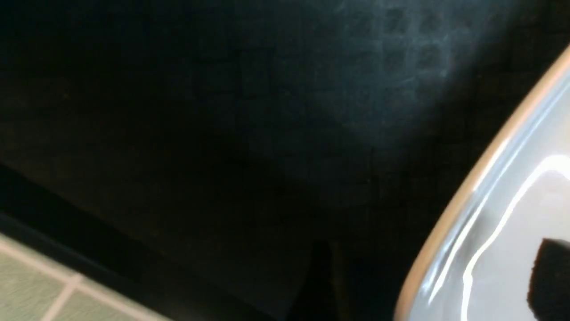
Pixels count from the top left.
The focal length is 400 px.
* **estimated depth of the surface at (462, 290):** 149 millimetres.
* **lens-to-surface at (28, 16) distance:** 100 millimetres.
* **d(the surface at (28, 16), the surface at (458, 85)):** 118 millimetres.
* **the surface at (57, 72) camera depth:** 106 millimetres.
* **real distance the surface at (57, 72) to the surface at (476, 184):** 121 millimetres.
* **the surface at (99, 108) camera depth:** 111 millimetres.
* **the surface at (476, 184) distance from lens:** 120 millimetres.
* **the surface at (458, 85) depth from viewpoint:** 123 millimetres.
